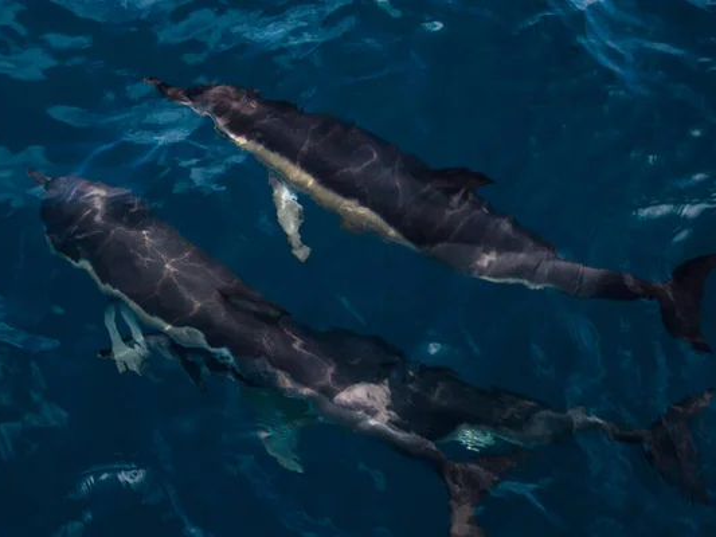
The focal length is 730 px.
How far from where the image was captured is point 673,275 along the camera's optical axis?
9.98m

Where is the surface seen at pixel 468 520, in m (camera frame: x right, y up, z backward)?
(1.32, -3.03, -8.81)

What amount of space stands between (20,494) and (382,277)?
5.83 meters

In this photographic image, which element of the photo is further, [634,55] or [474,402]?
[634,55]

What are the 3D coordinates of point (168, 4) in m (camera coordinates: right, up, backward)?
(-3.87, 5.40, -14.87)

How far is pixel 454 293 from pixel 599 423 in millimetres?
2728

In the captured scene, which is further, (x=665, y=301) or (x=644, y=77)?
(x=644, y=77)

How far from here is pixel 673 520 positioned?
897 centimetres

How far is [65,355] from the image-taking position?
10.7 meters

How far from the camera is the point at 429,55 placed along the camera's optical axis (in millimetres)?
13635

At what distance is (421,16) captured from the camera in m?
14.2

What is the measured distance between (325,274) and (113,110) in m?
5.60

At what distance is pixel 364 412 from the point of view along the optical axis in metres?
9.36

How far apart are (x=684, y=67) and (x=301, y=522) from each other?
33.5 ft

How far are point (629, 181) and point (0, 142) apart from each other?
1082 cm

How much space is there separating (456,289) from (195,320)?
3824mm

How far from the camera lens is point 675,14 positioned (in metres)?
14.1

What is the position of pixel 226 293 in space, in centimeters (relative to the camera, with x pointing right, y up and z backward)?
(-174, -33, -961)

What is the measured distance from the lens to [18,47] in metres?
14.2

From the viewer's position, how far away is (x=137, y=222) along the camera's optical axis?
35.4 feet

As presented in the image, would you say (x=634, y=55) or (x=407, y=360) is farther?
(x=634, y=55)
